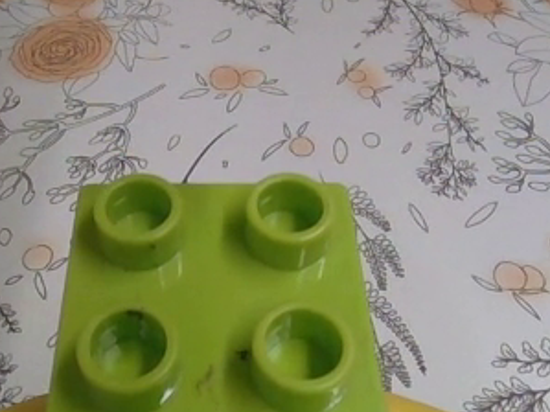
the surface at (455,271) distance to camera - 20.5 centimeters
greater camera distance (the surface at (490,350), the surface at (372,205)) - the surface at (372,205)
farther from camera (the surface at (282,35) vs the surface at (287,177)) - the surface at (282,35)
